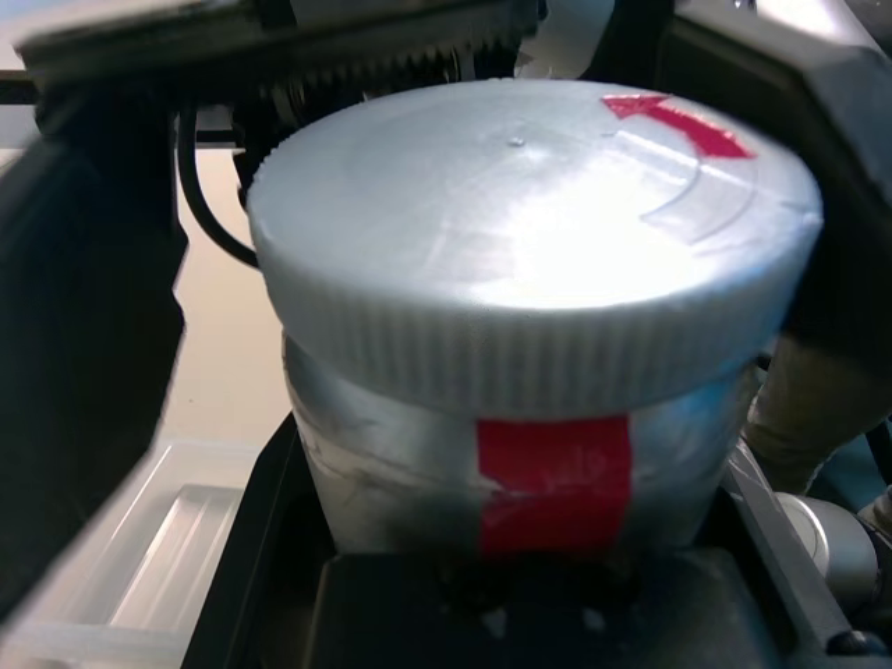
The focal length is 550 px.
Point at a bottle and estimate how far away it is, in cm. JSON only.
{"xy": [521, 460], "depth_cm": 5.8}
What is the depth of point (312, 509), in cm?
8.7
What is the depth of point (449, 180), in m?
0.062
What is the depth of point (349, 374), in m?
0.057
